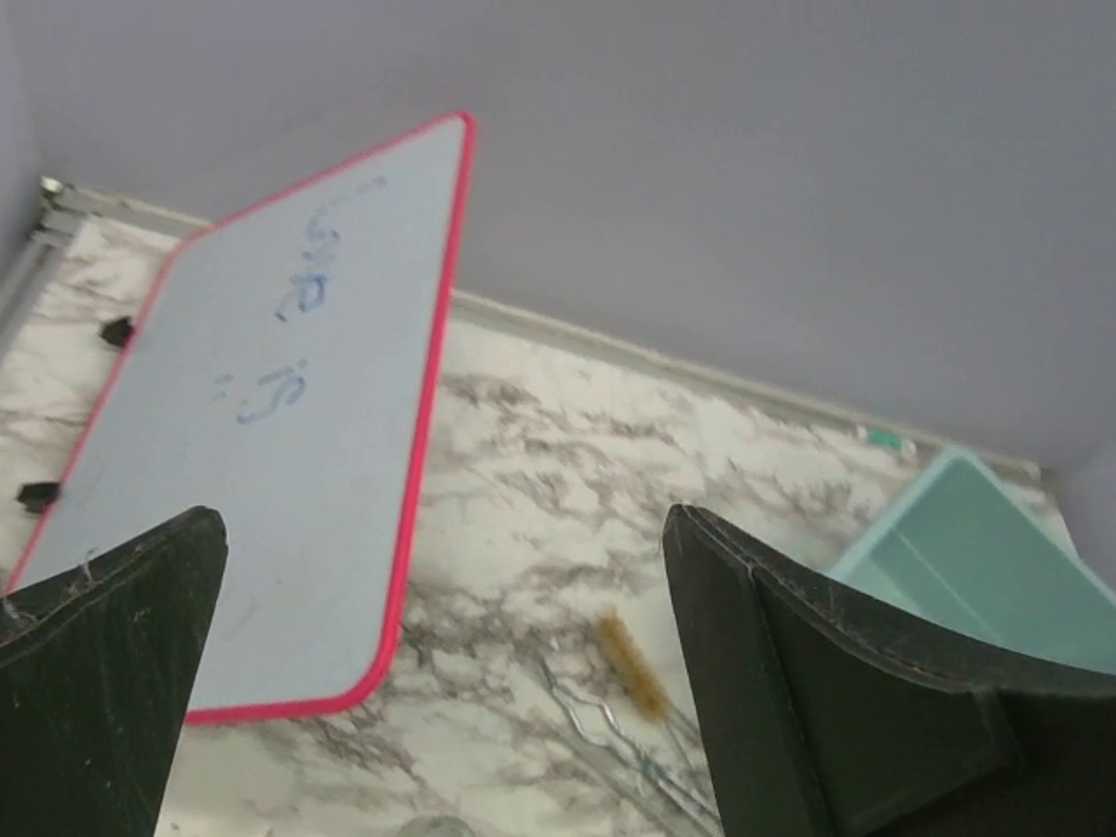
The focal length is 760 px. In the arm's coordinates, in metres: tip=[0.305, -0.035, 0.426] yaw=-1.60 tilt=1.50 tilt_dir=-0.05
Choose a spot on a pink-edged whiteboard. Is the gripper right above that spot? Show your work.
Pink-edged whiteboard: at (264, 400)
Where the gripper would land: (251, 828)
Error right in the picture ≈ -0.043 m
Error up in the picture ≈ 0.202 m
Picture right, in the arm's axes = (cos(yaw), sin(yaw)) = (cos(-1.60), sin(-1.60)) = (-0.029, -1.000)
Picture up, in the arm's axes = (-sin(yaw), cos(yaw)) = (1.000, -0.029)
Move = error right × picture right + error up × picture up = -0.043 × (-0.029, -1.000) + 0.202 × (1.000, -0.029) = (0.203, 0.037) m
Goal = tip + move = (0.305, -0.035) + (0.203, 0.037) = (0.508, 0.002) m
Distance to move = √(0.203² + 0.037²) = 0.206 m
Lined up (within 0.02 m)? 0.206 ≥ 0.02, so no
